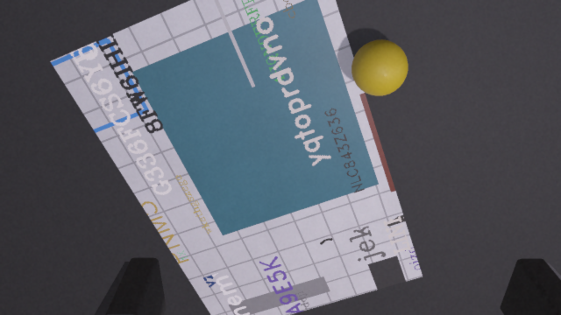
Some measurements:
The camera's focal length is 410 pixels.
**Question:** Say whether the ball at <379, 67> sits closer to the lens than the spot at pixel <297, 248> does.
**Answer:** Yes.

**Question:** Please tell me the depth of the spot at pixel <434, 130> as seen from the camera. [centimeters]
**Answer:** 36.7 cm.

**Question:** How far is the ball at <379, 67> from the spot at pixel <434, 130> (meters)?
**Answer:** 0.102 m.

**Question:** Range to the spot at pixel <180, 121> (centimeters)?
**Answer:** 36.3 cm.

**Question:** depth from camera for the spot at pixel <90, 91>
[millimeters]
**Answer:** 351 mm.

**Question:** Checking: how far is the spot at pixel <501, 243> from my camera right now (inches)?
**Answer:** 16.6 in.

